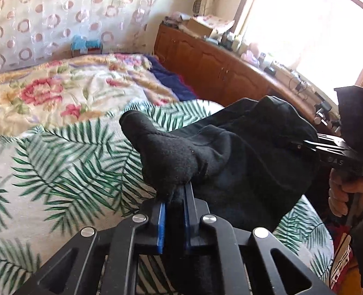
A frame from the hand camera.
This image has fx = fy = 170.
By my estimate, the garment at pixel x=233, y=159 is sixteen centimetres from the camera.
In this image, the depth of the palm-print sheet at pixel x=43, y=167 is roughly fifteen centimetres.
Looking at point x=139, y=9 and point x=47, y=144, the one further back is point x=139, y=9.
The image puts point x=266, y=212 at a depth of fifteen centimetres.
